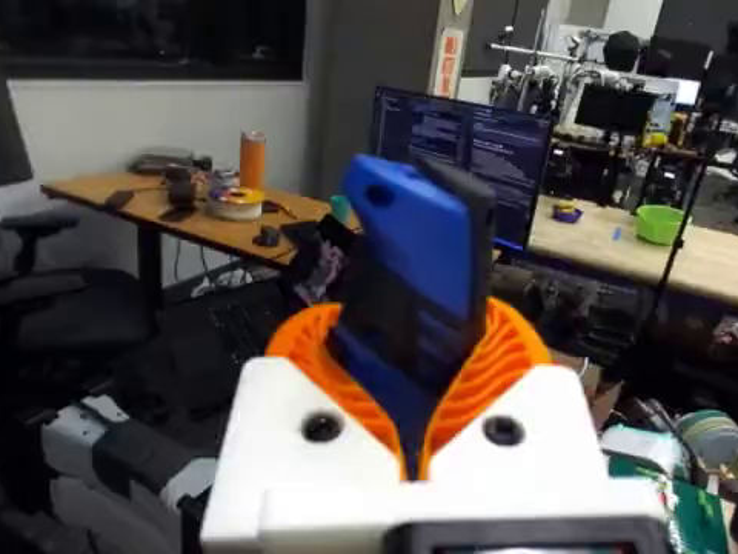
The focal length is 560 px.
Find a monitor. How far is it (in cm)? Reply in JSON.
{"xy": [488, 139], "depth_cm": 145.5}
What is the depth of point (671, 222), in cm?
227.6
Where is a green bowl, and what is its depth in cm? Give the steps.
Pixel: (658, 217)
Opposite edges: (638, 219), (676, 229)
Size in the image = √((676 − 638)² + (229 − 219)²) = 39 px
Physical size ≈ 15.0 cm
Distance from the camera = focal length × physical size / size in the image = 560 × 15.0 / 39 = 215.4 cm
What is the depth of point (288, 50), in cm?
307.5
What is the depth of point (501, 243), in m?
1.496
